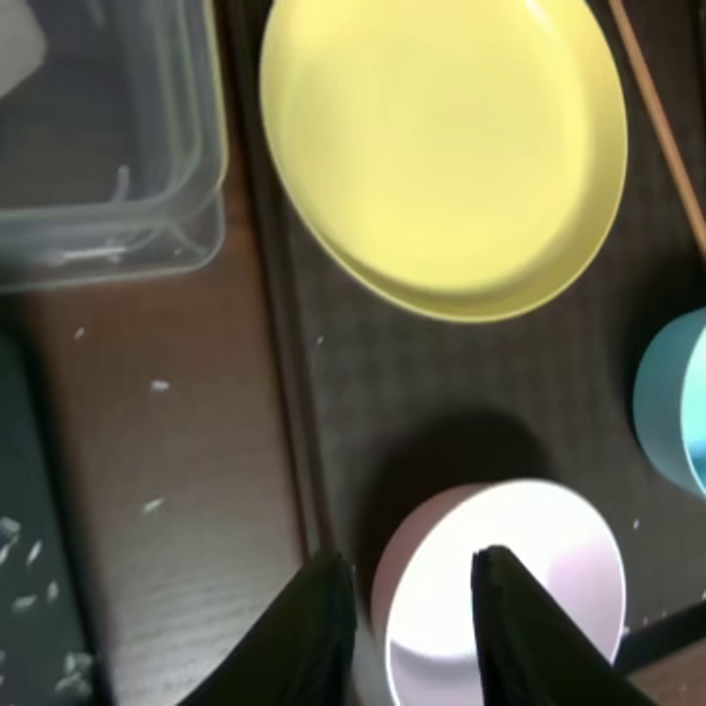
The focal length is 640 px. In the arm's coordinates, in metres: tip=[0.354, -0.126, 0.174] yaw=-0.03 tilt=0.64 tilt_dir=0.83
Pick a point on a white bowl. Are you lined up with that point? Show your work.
White bowl: at (528, 516)
Spot straight below the gripper: (207, 439)
Gap right in the image ≈ 0.141 m
Gap up in the image ≈ -0.040 m
Image right, in the arm's axes = (cos(yaw), sin(yaw)) = (cos(-0.03), sin(-0.03)) = (1.000, -0.030)
Image up, in the arm's axes = (-sin(yaw), cos(yaw)) = (0.030, 1.000)
Move = gap right × image right + gap up × image up = 0.141 × (1.000, -0.030) + (-0.040) × (0.030, 1.000) = (0.140, -0.044) m
Target = tip + move = (0.354, -0.126) + (0.140, -0.044) = (0.494, -0.170) m
Distance to move = √(0.140² + (-0.044)²) = 0.147 m
Lined up (within 0.02 m)? 0.147 ≥ 0.02, so no
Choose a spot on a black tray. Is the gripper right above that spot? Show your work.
Black tray: at (436, 404)
Spot straight below the gripper: (207, 439)
Gap right in the image ≈ 0.105 m
Gap up in the image ≈ 0.012 m
Image right, in the arm's axes = (cos(yaw), sin(yaw)) = (cos(-0.03), sin(-0.03)) = (1.000, -0.030)
Image up, in the arm's axes = (-sin(yaw), cos(yaw)) = (0.030, 1.000)
Move = gap right × image right + gap up × image up = 0.105 × (1.000, -0.030) + 0.012 × (0.030, 1.000) = (0.105, 0.009) m
Target = tip + move = (0.354, -0.126) + (0.105, 0.009) = (0.459, -0.117) m
Distance to move = √(0.105² + 0.009²) = 0.105 m
Lined up (within 0.02 m)? 0.105 ≥ 0.02, so no
